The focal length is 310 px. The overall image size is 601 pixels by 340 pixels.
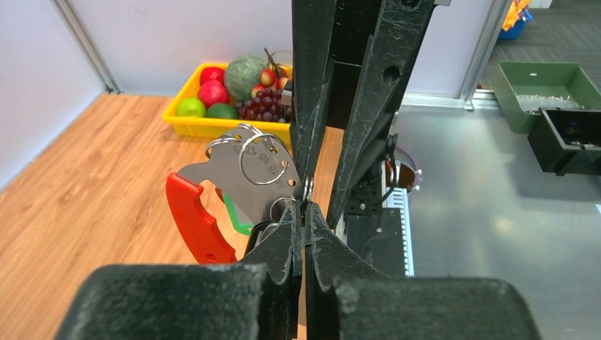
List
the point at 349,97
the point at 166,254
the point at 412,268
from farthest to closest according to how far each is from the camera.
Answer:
the point at 166,254, the point at 412,268, the point at 349,97

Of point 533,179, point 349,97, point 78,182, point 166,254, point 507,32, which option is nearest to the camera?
point 349,97

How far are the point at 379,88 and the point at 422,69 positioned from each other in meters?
0.698

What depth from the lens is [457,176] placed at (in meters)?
0.617

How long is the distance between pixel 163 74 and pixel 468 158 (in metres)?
0.843

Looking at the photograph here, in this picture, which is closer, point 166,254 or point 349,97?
point 349,97

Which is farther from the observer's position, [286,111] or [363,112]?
[286,111]

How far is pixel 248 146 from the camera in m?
0.139

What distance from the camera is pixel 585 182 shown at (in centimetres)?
59.1

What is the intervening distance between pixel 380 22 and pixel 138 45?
2.939 feet

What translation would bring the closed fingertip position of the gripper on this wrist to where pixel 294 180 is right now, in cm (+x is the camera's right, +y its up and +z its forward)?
(-0.4, 1.4, -0.6)

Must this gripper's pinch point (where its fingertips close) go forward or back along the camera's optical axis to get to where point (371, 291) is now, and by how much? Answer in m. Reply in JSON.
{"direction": "back", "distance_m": 0.117}

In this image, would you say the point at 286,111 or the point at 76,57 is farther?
the point at 76,57

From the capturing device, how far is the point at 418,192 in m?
0.593

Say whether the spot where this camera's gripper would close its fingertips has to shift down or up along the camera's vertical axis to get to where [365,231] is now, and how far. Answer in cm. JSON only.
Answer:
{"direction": "down", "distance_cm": 8.6}

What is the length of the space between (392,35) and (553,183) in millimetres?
641

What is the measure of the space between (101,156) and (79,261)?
0.883 feet

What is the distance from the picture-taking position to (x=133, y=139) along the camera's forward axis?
0.736 m

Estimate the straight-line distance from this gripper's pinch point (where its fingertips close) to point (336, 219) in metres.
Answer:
0.019

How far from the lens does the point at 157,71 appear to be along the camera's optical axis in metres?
0.886

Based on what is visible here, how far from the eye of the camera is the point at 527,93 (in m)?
0.785

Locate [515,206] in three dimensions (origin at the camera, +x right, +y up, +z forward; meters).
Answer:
(0.388, -0.062, 0.561)

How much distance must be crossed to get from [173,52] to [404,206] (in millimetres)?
723

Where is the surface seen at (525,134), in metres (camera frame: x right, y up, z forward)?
(0.497, 0.088, 0.687)

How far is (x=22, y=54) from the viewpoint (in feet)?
2.233

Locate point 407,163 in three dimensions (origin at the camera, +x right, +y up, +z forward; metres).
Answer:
(0.212, 0.019, 0.642)

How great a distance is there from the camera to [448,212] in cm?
56.0
